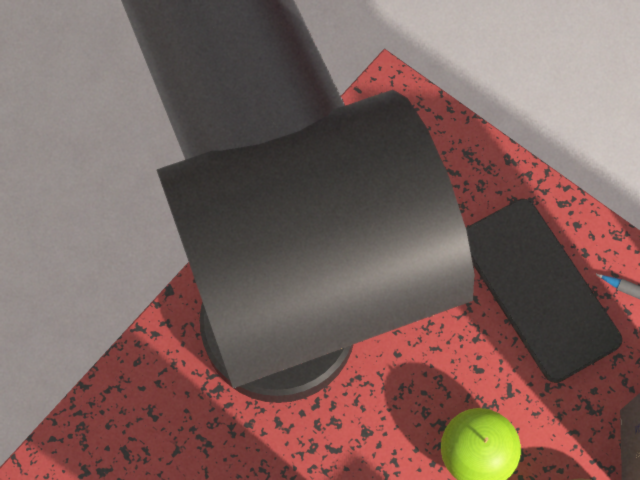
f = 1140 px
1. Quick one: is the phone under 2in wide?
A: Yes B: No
B
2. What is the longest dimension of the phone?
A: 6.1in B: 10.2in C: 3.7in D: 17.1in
A
